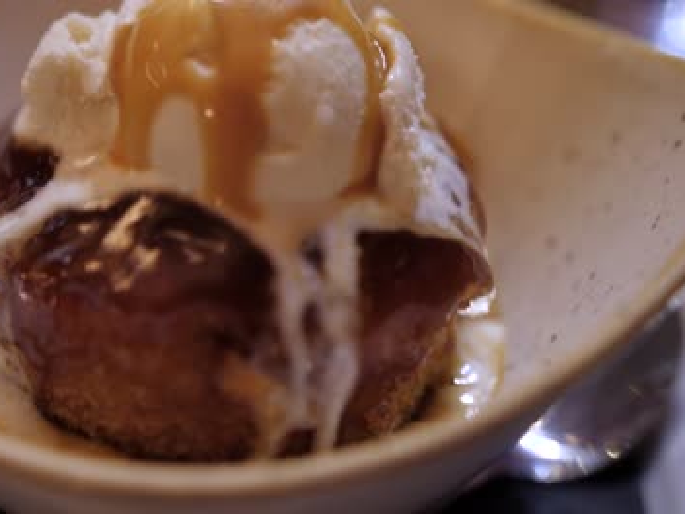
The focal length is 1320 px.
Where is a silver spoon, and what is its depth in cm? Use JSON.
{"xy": [602, 413], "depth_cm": 25.3}
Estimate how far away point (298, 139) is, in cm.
21.1
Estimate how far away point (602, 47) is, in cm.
26.4
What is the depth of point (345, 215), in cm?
21.6
